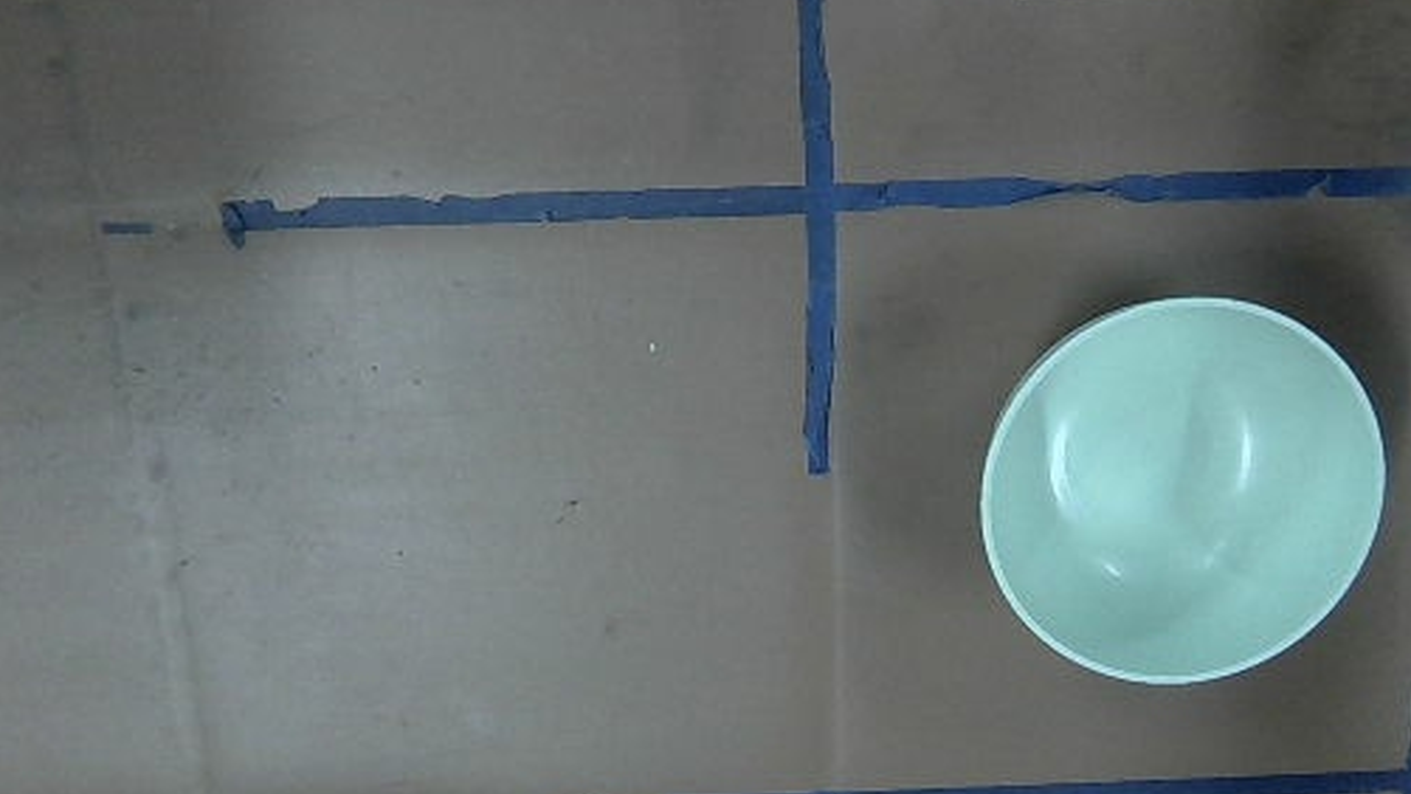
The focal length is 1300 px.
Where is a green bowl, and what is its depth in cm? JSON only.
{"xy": [1184, 488], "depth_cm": 48.6}
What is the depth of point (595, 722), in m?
0.51
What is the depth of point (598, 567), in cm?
48.9
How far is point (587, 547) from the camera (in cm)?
48.7
